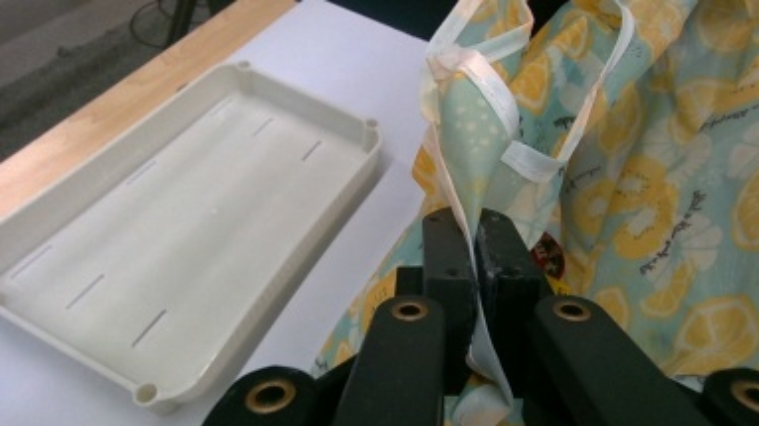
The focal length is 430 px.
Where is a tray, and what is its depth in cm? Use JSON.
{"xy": [159, 252], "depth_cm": 37.5}
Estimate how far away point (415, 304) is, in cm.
7.8
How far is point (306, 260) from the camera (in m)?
0.40
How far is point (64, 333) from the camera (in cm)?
32.6
